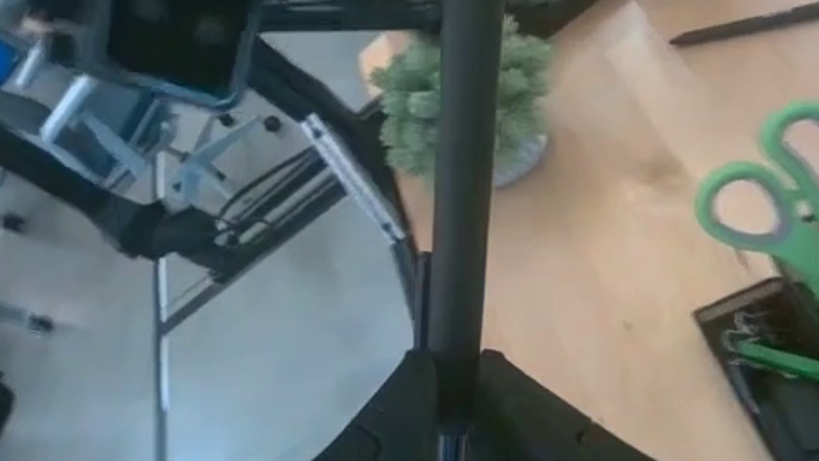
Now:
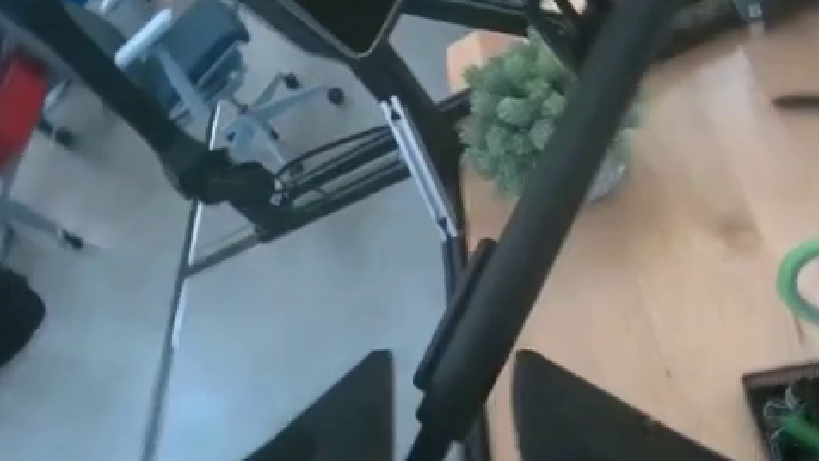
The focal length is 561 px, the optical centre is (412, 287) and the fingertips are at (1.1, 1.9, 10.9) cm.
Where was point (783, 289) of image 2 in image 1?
[704, 222]
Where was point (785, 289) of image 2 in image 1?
[706, 221]
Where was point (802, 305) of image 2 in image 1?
[727, 233]
